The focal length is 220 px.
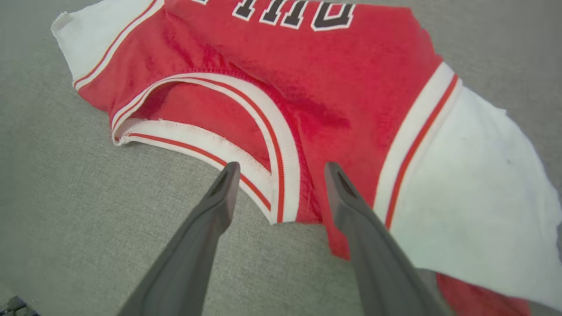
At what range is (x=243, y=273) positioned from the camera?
0.13 m

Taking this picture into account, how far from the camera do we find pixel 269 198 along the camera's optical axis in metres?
0.14

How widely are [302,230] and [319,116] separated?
7.2 cm

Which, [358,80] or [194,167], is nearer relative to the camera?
[358,80]

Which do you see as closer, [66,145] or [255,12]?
[255,12]

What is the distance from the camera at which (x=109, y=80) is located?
18.4 centimetres

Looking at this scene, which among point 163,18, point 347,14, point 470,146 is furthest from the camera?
point 163,18

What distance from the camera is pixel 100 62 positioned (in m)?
0.20

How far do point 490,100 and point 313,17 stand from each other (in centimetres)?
14.7

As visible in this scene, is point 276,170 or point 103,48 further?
point 103,48

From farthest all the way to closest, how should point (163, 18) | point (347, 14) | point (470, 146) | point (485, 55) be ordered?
point (163, 18) > point (485, 55) > point (347, 14) > point (470, 146)

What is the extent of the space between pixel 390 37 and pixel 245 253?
0.17 m

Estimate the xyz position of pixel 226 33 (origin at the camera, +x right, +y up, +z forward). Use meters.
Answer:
(-0.038, 0.087, 0.150)

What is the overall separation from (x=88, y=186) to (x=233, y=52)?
0.15 metres

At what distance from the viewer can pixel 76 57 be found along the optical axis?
213 mm

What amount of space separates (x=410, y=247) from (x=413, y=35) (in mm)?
128

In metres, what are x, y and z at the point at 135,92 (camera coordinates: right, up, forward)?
(-0.119, 0.052, 0.173)

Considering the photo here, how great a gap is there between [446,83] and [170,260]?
16.2cm

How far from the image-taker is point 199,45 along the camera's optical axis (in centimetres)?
18.0

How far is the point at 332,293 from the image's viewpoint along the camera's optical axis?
122 mm

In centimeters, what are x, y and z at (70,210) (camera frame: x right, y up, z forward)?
(-16.5, -4.3, 16.1)

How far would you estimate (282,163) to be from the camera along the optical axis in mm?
136

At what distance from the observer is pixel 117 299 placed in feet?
0.46
